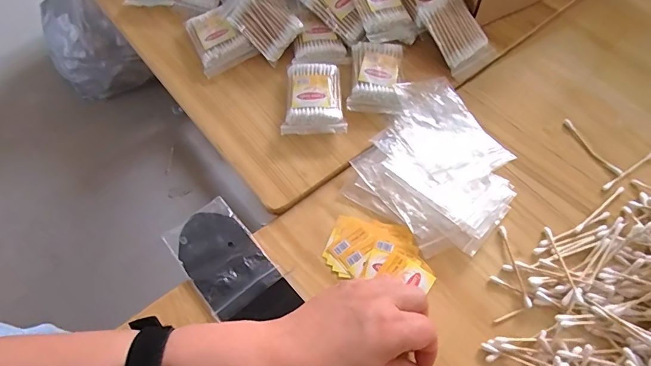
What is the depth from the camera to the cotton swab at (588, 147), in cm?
40.1
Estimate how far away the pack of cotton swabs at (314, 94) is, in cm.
42.7
